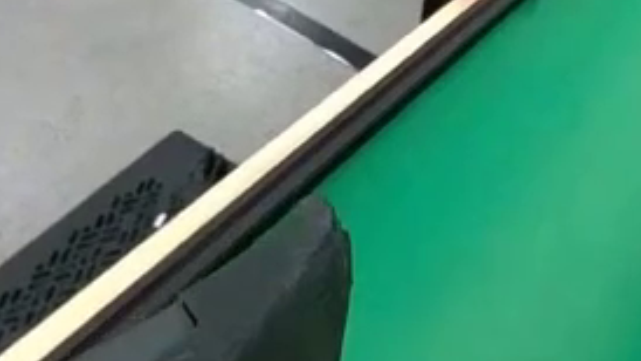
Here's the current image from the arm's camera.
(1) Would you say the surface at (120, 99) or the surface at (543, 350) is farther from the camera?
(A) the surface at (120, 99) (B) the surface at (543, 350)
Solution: (A) the surface at (120, 99)
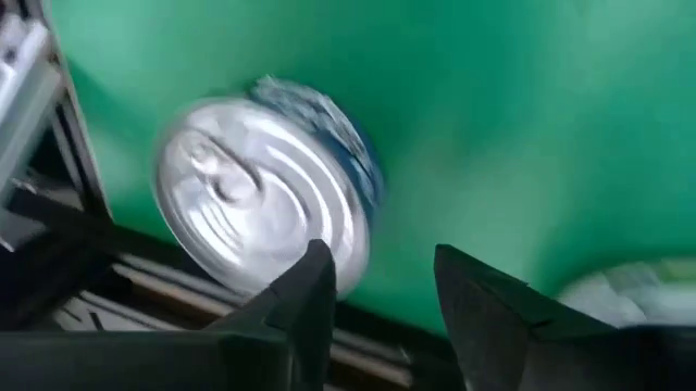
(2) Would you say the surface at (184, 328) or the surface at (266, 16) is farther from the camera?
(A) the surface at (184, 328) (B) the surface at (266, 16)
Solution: (A) the surface at (184, 328)
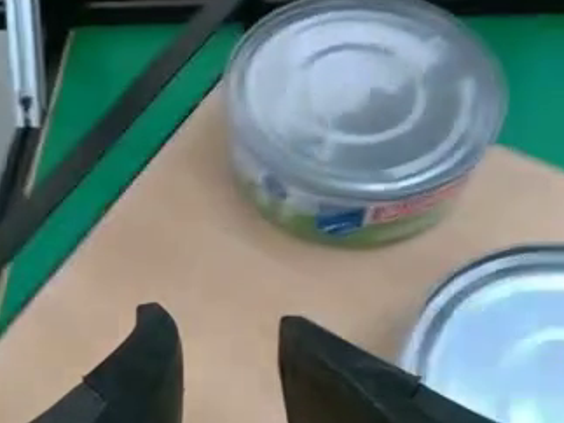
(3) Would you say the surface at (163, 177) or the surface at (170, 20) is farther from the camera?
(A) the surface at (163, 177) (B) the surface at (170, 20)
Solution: (B) the surface at (170, 20)
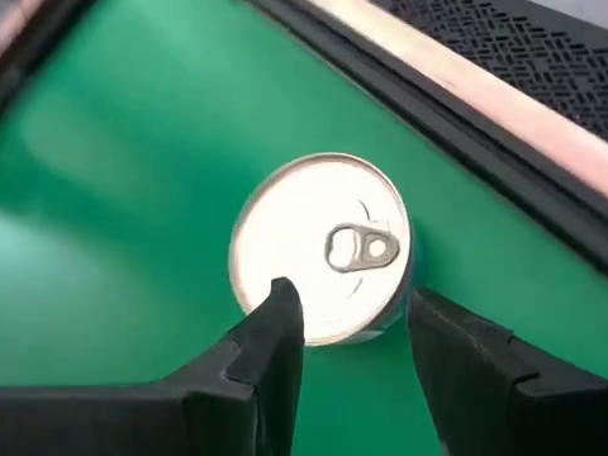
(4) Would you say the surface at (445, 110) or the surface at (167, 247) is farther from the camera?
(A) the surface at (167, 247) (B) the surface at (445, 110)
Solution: (A) the surface at (167, 247)
